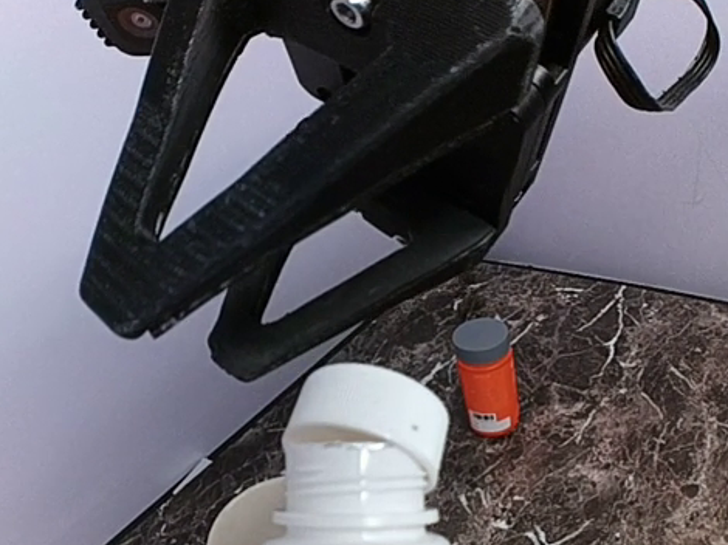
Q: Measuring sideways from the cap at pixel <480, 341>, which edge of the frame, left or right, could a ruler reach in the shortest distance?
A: right
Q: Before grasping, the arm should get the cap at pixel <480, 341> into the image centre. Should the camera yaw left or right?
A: right
